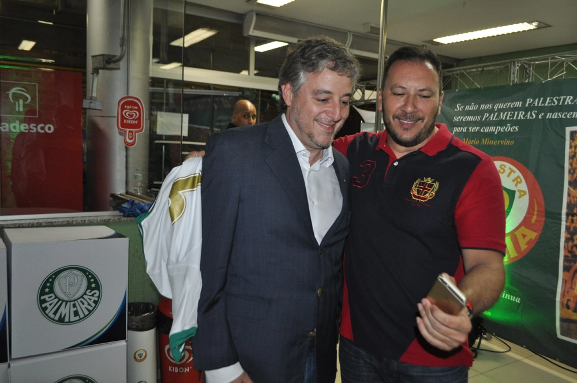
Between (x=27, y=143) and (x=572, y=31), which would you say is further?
(x=572, y=31)

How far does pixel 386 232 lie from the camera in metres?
1.49

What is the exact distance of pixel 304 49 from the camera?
1.42 metres

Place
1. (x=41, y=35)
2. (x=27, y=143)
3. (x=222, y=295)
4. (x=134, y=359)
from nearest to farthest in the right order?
(x=222, y=295) → (x=134, y=359) → (x=27, y=143) → (x=41, y=35)

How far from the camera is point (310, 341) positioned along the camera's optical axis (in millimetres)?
1401

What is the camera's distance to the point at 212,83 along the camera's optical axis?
8.29m

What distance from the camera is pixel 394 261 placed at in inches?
57.9

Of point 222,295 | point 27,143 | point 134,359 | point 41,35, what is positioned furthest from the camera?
point 41,35

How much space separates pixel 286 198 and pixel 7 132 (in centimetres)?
302

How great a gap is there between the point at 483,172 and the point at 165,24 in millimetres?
3372

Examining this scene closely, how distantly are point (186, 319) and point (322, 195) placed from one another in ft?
1.96

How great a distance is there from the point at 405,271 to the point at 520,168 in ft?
9.80

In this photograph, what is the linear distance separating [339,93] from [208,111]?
7840mm

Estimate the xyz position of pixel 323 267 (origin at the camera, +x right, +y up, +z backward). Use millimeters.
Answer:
(113, -248, -1393)

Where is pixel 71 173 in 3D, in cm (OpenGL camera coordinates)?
(-192, 16, -379)

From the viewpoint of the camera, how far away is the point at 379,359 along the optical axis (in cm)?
152

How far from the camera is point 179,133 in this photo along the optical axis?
4.00 m

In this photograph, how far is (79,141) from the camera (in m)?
3.78

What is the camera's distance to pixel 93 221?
2.50m

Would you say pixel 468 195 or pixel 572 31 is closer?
pixel 468 195

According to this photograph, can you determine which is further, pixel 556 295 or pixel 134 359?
pixel 556 295

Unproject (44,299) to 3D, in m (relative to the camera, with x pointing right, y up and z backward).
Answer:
(-1.03, -0.46, -1.81)

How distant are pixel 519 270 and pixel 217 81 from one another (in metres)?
6.31
